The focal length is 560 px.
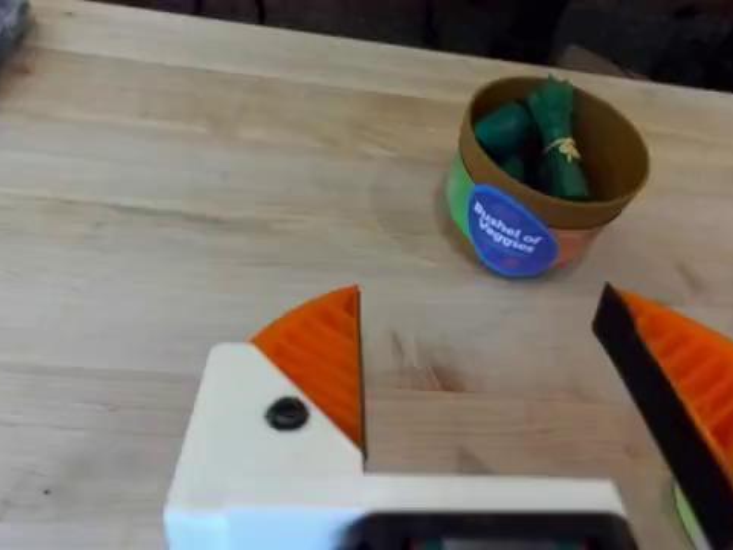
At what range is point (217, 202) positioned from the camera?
0.354m

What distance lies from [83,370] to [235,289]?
0.093 metres

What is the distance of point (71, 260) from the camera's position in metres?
0.320

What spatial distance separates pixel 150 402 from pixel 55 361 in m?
0.056

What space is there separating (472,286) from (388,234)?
64 millimetres

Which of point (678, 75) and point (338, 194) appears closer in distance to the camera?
point (338, 194)

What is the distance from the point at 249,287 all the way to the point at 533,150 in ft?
0.623

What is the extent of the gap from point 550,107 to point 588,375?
16.1cm

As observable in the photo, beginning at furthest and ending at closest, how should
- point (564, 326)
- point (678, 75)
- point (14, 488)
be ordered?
point (678, 75) → point (564, 326) → point (14, 488)

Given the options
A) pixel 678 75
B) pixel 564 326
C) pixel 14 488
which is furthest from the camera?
pixel 678 75

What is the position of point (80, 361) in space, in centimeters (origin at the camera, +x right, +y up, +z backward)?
(-15.3, -4.6, -29.3)

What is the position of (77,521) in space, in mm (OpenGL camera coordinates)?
(-135, -115, -254)

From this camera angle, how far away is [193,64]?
397mm

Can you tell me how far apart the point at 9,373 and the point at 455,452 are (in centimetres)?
24.0

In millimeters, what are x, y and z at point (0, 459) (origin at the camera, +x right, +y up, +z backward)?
(-177, -89, -262)

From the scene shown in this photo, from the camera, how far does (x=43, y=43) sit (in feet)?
1.246

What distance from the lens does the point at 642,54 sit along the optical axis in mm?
1807

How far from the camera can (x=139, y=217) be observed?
13.36 inches

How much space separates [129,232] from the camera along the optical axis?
1.097 feet

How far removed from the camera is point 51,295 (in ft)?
1.015

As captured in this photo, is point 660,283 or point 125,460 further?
point 660,283

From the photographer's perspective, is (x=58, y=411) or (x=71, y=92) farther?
(x=71, y=92)

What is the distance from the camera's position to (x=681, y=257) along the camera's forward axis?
399 millimetres
